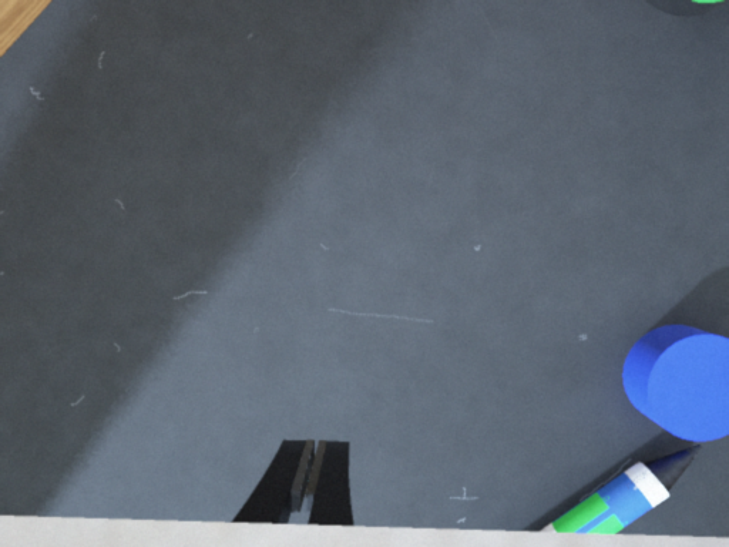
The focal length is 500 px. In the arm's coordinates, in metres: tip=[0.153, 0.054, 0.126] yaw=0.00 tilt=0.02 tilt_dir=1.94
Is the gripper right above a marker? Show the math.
Marker: pixel (625, 496)
Where the gripper would land: (348, 333)
Gap right in the image ≈ 0.136 m
Gap up in the image ≈ -0.073 m
Image right, in the arm's axes = (cos(yaw), sin(yaw)) = (cos(0.00), sin(0.00)) = (1.000, 0.000)
Image up, in the arm's axes = (-sin(yaw), cos(yaw)) = (0.000, 1.000)
Move = gap right × image right + gap up × image up = 0.136 × (1.000, 0.000) + (-0.073) × (0.000, 1.000) = (0.136, -0.073) m
New position = tip + move = (0.153, 0.054) + (0.136, -0.073) = (0.289, -0.019) m
Length of the move = √(0.136² + (-0.073)²) = 0.154 m
Lined up (within 0.02 m)? 0.154 ≥ 0.02, so no
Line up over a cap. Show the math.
Cap: pixel (681, 381)
Where the gripper would land: (348, 333)
Gap right in the image ≈ 0.154 m
Gap up in the image ≈ -0.013 m
Image right, in the arm's axes = (cos(yaw), sin(yaw)) = (cos(0.00), sin(0.00)) = (1.000, 0.000)
Image up, in the arm's axes = (-sin(yaw), cos(yaw)) = (0.000, 1.000)
Move = gap right × image right + gap up × image up = 0.154 × (1.000, 0.000) + (-0.013) × (0.000, 1.000) = (0.154, -0.013) m
New position = tip + move = (0.153, 0.054) + (0.154, -0.013) = (0.307, 0.041) m
Length of the move = √(0.154² + (-0.013)²) = 0.155 m
Lined up to begin with (within 0.02 m)? 0.155 ≥ 0.02, so no
